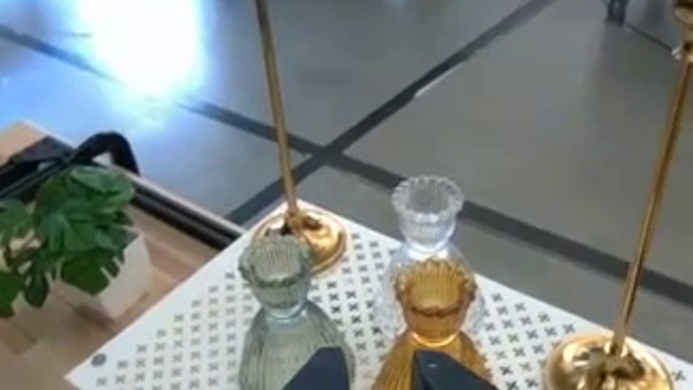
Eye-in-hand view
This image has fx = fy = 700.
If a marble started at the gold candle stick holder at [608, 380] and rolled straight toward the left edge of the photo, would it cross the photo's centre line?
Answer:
Yes.
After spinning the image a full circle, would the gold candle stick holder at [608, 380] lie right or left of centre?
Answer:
Right.
